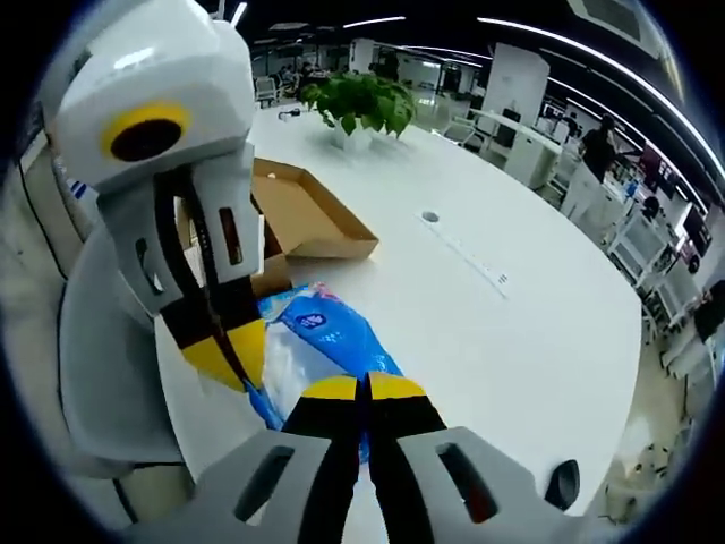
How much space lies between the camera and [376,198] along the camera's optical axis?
0.553 meters

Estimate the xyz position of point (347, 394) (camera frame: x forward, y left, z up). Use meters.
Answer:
(0.084, 0.007, -0.050)

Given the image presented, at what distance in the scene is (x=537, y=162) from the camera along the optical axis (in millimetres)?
2105

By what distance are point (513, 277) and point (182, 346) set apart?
1.673ft

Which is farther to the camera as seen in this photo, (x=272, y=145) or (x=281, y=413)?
(x=272, y=145)

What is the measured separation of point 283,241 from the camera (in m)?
0.307

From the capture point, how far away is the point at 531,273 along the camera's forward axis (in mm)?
426

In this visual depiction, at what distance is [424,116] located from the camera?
13.794ft

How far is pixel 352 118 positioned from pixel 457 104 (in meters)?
5.244

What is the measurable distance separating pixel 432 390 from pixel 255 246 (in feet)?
0.901

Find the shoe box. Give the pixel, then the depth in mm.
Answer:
(304, 213), 425 mm

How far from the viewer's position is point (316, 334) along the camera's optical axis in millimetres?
138

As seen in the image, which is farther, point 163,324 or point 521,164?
point 521,164

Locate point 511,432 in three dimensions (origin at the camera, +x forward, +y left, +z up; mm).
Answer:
(221, -202, -226)

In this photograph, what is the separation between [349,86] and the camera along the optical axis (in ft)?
1.793

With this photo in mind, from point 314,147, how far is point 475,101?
551.4 centimetres

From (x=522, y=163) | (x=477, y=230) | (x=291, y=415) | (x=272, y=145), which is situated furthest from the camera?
(x=522, y=163)

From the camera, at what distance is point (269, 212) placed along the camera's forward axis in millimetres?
353
